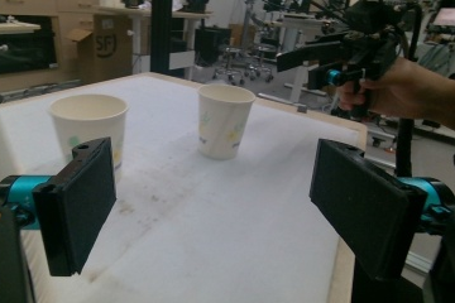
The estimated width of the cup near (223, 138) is 0.05m.
